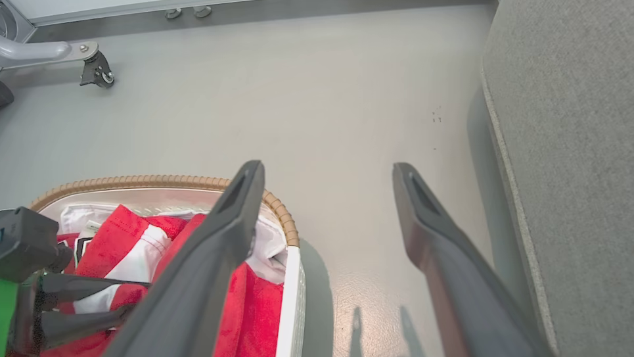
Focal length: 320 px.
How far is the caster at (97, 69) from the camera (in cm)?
61.1
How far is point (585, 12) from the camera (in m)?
0.191
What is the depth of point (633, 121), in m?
0.155
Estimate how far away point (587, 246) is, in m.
0.183
